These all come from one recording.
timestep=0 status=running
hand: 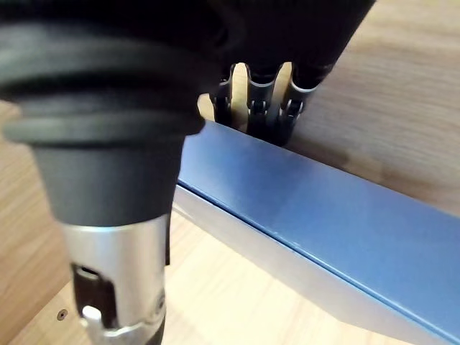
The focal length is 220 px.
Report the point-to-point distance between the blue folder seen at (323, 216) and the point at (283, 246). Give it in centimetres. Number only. 2.5
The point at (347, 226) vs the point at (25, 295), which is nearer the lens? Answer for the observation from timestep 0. point at (347, 226)
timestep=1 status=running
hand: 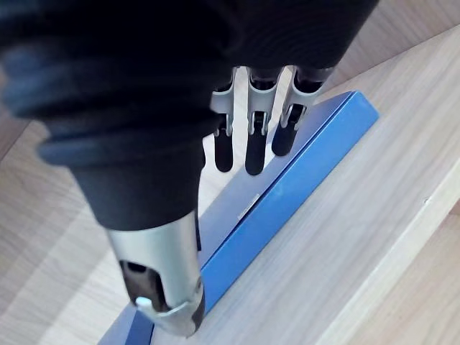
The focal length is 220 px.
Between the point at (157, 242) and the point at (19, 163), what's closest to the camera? point at (157, 242)
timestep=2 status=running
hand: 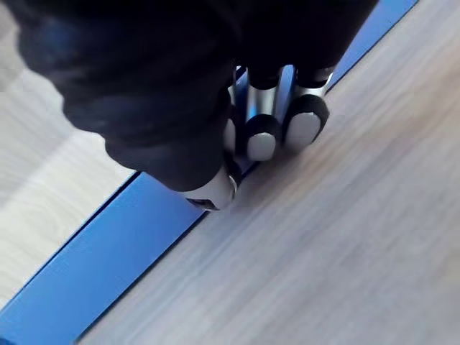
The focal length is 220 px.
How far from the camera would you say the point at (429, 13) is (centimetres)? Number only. 12.2
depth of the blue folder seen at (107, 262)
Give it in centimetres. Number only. 13.5
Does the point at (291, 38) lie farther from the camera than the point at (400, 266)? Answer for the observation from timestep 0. No.
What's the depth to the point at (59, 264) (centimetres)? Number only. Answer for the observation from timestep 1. 42.9
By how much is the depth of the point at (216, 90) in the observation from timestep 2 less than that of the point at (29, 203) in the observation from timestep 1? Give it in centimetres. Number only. 35.7
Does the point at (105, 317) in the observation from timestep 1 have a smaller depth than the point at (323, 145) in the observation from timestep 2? No.
